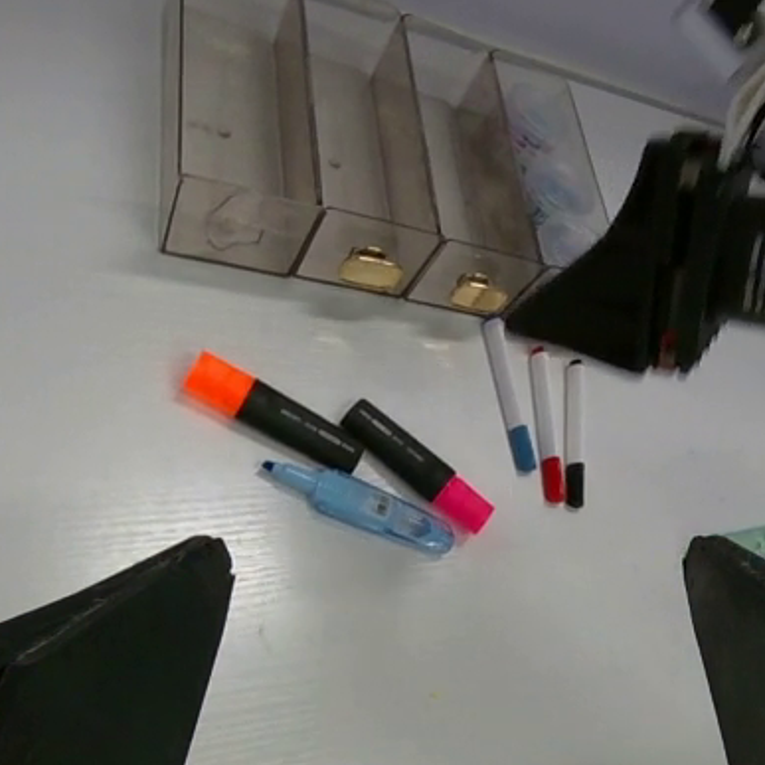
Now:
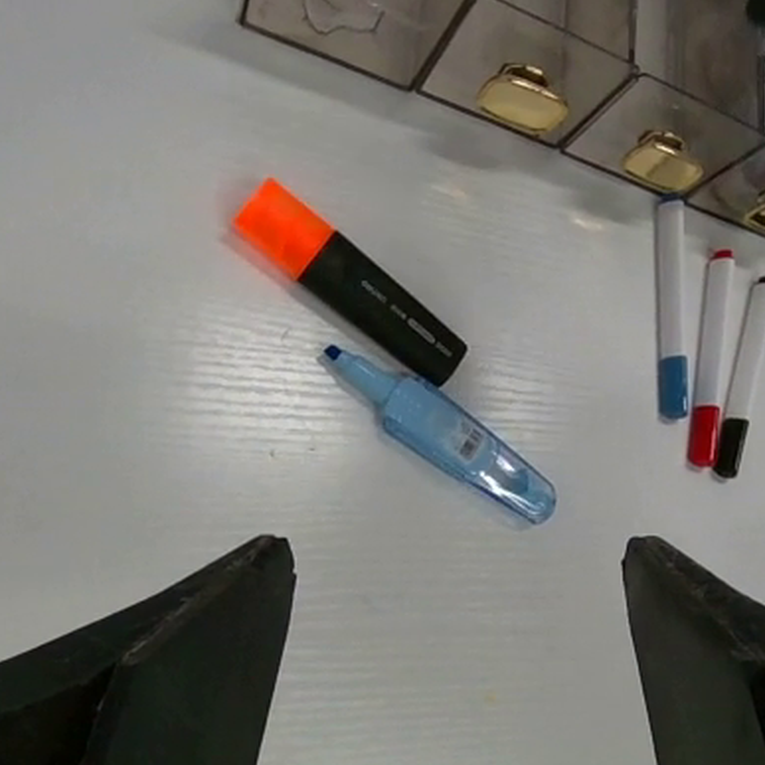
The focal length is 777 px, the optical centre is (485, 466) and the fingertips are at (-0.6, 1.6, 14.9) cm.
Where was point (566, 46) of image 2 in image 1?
[393, 231]
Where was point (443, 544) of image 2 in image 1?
[374, 583]
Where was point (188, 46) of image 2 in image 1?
[125, 273]
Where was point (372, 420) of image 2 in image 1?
[306, 506]
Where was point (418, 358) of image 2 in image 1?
[330, 457]
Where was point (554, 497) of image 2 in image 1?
[452, 532]
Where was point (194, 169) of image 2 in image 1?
[146, 354]
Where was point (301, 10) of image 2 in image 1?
[205, 237]
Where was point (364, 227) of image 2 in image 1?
[274, 374]
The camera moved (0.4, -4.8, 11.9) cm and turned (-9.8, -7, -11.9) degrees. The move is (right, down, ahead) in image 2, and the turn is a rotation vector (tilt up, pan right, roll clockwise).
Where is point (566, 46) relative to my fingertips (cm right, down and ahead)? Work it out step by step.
Same point in image 1: (393, 231)
Lens distortion: small, but the parallax is too slight for a reliable depth
Depth ≈ 32.0 cm
Right of the camera ≈ 3.4 cm
Down from the camera ≈ -17.5 cm
From the fingertips = (right, down, depth) - fingertips = (3.4, -17.5, 32.0) - (-0.6, 1.6, 14.9) = (4.0, -19.1, 17.1) cm
Between the fingers? no
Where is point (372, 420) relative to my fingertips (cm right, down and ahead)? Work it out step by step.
Same point in image 1: (306, 506)
Lens distortion: small
Without the rotation = (306, 506) rotated by (9.8, 7, 11.9) degrees = (411, 346)
Parallax in y = 346 - 420 = -74 px
Pixels from centre = 346 - 466 = -120 px
Depth = (focal length * move down - pixels from centre * move ahead) / parallax = (777 * (-4.8) - (-120) * 11.9) / (-74) = (-3729.6 - (-1428)) / (-74) = -2301.6 / (-74) = 31.1 cm
Right of the camera = (x - centre x) * depth / focal length = (372 - 485) * 31.1 / 777 = -4.5 cm
Down from the camera = (y - centre y) * depth / focal length = (420 - 466) * 31.1 / 777 = -1.8 cm
From the fingertips = (right, down, depth) - fingertips = (-4.5, -1.8, 31.1) - (-0.6, 1.6, 14.9) = (-3.9, -3.4, 16.2) cm
Between the fingers? no
